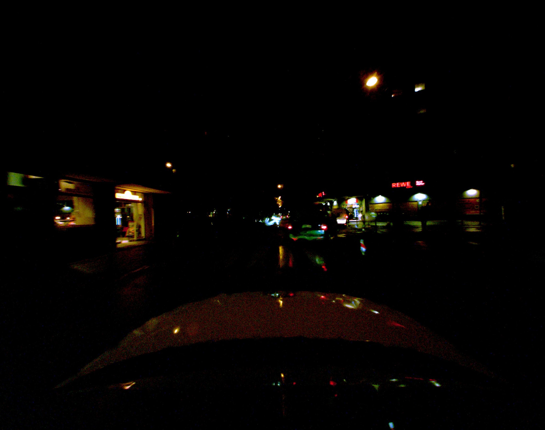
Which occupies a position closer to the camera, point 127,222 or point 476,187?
point 127,222

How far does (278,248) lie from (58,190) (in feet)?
27.1

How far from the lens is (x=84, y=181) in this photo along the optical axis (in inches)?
321

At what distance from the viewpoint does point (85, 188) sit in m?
8.31

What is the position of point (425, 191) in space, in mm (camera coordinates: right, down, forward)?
(16825, -2453, 23015)

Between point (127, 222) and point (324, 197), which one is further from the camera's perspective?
point (324, 197)

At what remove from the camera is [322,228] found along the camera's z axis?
9130 mm

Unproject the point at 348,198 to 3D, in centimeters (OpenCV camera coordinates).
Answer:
(1025, -208, 2899)

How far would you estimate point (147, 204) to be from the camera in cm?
1258

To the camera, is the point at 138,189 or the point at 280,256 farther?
the point at 138,189

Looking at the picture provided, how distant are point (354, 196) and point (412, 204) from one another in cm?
687

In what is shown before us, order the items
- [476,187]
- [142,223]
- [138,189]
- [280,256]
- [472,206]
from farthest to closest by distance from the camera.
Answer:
[472,206], [476,187], [142,223], [138,189], [280,256]

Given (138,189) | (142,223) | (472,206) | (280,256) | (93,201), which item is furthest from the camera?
(472,206)

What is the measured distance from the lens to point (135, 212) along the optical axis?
38.9ft

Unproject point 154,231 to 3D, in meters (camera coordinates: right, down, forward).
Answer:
(-7.54, 1.10, 12.65)

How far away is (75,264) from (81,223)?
6.00 m

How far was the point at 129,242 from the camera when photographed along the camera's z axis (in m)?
5.76

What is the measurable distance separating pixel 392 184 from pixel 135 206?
26902 millimetres

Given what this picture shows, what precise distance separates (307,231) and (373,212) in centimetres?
2067

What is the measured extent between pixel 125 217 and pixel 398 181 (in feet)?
91.8

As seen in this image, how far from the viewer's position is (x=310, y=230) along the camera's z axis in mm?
9285

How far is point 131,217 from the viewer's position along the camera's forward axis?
1162cm

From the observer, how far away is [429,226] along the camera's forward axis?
16850 mm
